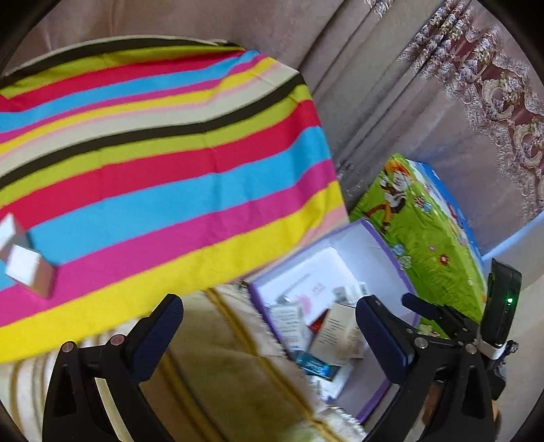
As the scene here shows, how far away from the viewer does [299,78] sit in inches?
13.87

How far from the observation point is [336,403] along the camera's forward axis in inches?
9.38

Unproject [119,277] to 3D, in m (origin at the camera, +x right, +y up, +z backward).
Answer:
(-0.146, -0.042, -0.166)

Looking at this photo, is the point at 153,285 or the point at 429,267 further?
the point at 429,267

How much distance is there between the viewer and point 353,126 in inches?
33.59

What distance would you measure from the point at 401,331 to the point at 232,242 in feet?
0.669

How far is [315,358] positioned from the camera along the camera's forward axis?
0.923ft

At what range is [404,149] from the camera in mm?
744

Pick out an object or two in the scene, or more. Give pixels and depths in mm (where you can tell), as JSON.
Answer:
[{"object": "striped cushion", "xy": [245, 384], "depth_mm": 112}, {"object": "striped tablecloth", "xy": [170, 153], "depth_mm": 280}, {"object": "small white carton", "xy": [27, 265]}]

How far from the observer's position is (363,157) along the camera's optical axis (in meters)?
0.911

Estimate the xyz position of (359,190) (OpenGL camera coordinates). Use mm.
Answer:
(474, 228, -994)

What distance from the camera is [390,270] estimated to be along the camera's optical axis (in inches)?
15.16

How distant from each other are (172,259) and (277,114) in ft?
1.073

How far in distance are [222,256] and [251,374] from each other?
136 mm

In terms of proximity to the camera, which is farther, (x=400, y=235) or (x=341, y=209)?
(x=400, y=235)

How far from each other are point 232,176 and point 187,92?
301 millimetres

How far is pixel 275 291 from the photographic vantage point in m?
0.354

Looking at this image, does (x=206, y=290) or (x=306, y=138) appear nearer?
(x=206, y=290)
